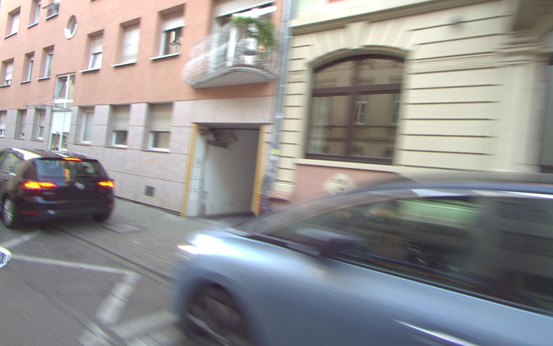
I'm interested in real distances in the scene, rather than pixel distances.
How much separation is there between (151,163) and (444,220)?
853 cm

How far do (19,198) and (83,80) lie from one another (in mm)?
7850

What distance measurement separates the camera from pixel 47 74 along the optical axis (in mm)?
13185

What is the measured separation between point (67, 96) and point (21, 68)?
578 centimetres

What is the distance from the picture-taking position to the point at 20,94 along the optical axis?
46.6ft

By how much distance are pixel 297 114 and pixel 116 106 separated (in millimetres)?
7360

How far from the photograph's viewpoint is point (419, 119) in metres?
4.88

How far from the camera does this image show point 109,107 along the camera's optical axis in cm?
993

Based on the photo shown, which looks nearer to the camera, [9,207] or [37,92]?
[9,207]

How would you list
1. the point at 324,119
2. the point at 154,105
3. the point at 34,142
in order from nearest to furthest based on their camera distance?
1. the point at 324,119
2. the point at 154,105
3. the point at 34,142

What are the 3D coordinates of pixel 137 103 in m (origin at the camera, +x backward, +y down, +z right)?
(-8.96, -2.34, -4.43)

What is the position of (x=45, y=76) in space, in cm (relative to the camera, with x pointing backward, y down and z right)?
(-1339, -471, -1095)

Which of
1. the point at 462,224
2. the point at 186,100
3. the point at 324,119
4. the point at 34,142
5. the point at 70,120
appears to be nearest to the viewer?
the point at 462,224

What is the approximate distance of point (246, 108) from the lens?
6.72 metres

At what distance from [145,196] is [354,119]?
6414 mm

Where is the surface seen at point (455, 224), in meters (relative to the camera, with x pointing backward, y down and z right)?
(-1.38, 0.21, 0.86)

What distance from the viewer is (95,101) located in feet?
34.0

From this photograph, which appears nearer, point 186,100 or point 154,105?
point 186,100

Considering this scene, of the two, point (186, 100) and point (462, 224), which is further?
point (186, 100)

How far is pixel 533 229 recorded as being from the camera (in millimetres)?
1169

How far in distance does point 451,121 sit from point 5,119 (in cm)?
2134

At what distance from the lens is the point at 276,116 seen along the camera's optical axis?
20.6ft

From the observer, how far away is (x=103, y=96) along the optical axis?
10.1 meters
